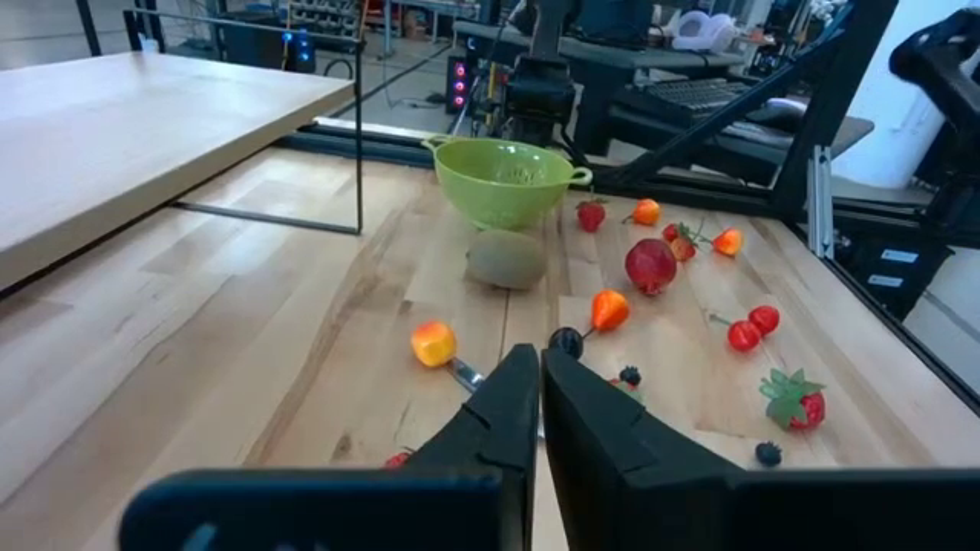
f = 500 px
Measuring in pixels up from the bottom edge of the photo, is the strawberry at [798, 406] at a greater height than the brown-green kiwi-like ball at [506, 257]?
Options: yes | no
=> no
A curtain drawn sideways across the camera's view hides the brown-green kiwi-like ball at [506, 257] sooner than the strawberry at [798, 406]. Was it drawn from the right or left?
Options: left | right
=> left
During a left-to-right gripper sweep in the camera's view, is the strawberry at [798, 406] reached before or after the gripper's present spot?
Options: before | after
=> after
